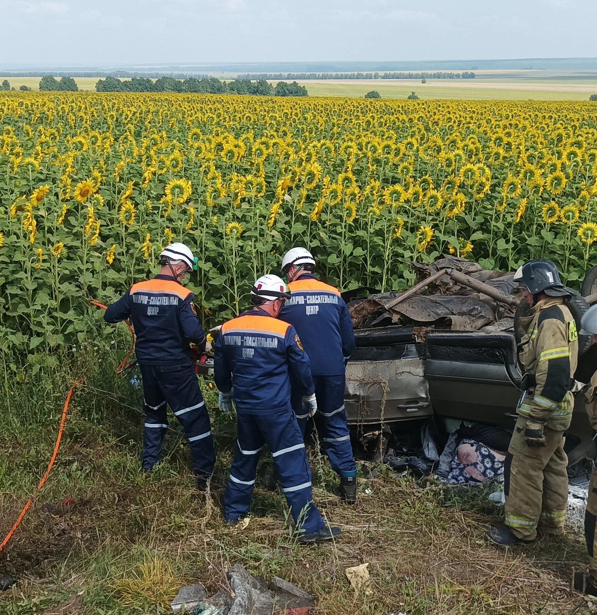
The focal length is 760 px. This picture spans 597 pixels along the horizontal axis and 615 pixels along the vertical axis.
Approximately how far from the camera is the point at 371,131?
2098cm

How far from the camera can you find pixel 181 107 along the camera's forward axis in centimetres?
2923

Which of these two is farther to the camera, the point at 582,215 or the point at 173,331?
the point at 582,215

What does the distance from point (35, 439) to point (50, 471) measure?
24.8 inches

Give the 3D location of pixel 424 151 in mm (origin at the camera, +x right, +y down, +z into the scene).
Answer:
(2675, -3309, 16107)

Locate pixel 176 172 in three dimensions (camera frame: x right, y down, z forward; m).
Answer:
(-1.93, -2.14, 12.07)

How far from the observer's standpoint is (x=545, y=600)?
4859mm

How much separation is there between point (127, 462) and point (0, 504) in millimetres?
1132

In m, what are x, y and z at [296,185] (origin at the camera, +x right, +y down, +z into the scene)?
(-0.02, -1.99, 12.43)

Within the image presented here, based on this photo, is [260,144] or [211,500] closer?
[211,500]

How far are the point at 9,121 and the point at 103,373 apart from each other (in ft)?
58.7

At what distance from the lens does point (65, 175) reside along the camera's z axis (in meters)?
10.0

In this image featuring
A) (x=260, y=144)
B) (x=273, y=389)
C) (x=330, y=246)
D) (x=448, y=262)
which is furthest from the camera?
(x=260, y=144)

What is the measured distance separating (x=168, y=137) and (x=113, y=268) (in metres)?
10.5

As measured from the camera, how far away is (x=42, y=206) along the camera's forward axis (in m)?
9.10

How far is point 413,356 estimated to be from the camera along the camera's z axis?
664 centimetres

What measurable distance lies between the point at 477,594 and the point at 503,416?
174 centimetres

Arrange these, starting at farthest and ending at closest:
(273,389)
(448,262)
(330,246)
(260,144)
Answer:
(260,144)
(330,246)
(448,262)
(273,389)

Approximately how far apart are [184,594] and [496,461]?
9.36ft

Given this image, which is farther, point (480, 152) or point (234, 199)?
point (480, 152)

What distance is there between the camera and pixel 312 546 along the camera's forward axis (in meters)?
5.52

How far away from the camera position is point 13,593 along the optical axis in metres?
4.86

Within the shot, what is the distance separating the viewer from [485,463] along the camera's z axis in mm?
6308
